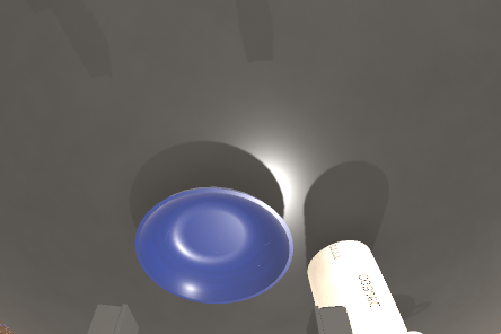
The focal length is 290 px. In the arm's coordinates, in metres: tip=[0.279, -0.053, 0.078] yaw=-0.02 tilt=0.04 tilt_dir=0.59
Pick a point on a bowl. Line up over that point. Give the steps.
Bowl: at (213, 245)
Going straight down, the gripper lands at: (223, 191)
Error right in the picture ≈ -0.011 m
Error up in the picture ≈ -0.065 m
Picture right, in the arm's axes = (cos(yaw), sin(yaw)) = (cos(-0.02), sin(-0.02)) = (1.000, -0.020)
Picture up, in the arm's axes = (-sin(yaw), cos(yaw)) = (0.020, 1.000)
Move = error right × picture right + error up × picture up = -0.011 × (1.000, -0.020) + (-0.065) × (0.020, 1.000) = (-0.012, -0.065) m
Goal = tip + move = (0.279, -0.053) + (-0.012, -0.065) = (0.267, -0.118) m
Distance to move = √((-0.012)² + (-0.065)²) = 0.066 m
Lined up to begin with (within 0.02 m)? 0.066 ≥ 0.02, so no
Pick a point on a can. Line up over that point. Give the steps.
Can: at (367, 308)
Going straight down, the gripper lands at: (223, 191)
Error right in the picture ≈ 0.102 m
Error up in the picture ≈ -0.066 m
Picture right, in the arm's axes = (cos(yaw), sin(yaw)) = (cos(-0.02), sin(-0.02)) = (1.000, -0.020)
Picture up, in the arm's axes = (-sin(yaw), cos(yaw)) = (0.020, 1.000)
Move = error right × picture right + error up × picture up = 0.102 × (1.000, -0.020) + (-0.066) × (0.020, 1.000) = (0.101, -0.068) m
Goal = tip + move = (0.279, -0.053) + (0.101, -0.068) = (0.380, -0.121) m
Distance to move = √(0.101² + (-0.068)²) = 0.122 m
Lined up to begin with (within 0.02 m)? 0.122 ≥ 0.02, so no
